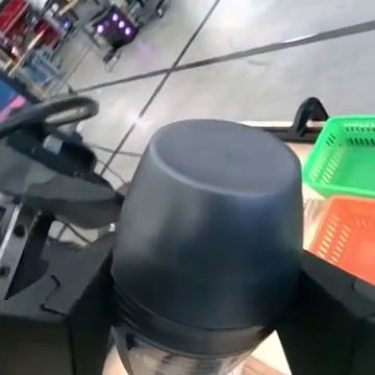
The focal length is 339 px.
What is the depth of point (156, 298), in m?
0.074
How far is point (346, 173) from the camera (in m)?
0.467
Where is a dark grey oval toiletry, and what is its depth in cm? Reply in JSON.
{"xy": [210, 208], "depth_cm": 6.7}
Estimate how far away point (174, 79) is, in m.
3.026
